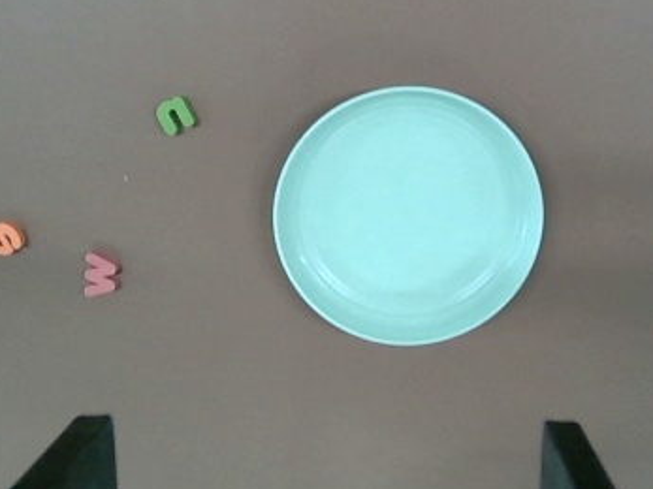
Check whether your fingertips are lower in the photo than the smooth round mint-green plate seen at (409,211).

yes

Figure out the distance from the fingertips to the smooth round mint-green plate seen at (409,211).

39.3 centimeters

